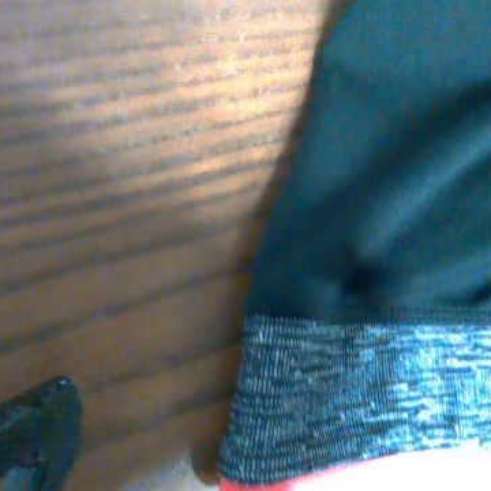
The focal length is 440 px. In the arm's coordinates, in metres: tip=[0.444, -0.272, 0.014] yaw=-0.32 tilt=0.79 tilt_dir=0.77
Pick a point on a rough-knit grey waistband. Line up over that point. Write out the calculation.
Rough-knit grey waistband: pixel (360, 390)
Going straight down, the gripper lands at: (246, 393)
Gap right in the image ≈ 0.033 m
Gap up in the image ≈ 0.000 m
Image right, in the arm's axes = (cos(yaw), sin(yaw)) = (cos(-0.32), sin(-0.32)) = (0.949, -0.315)
Image up, in the arm's axes = (-sin(yaw), cos(yaw)) = (0.315, 0.949)
Move = gap right × image right + gap up × image up = 0.033 × (0.949, -0.315) + 0.000 × (0.315, 0.949) = (0.031, -0.010) m
New position = tip + move = (0.444, -0.272) + (0.031, -0.010) = (0.475, -0.282) m
Length of the move = √(0.031² + (-0.010)²) = 0.033 m
Lined up to begin with (within 0.02 m)? 0.033 ≥ 0.02, so no
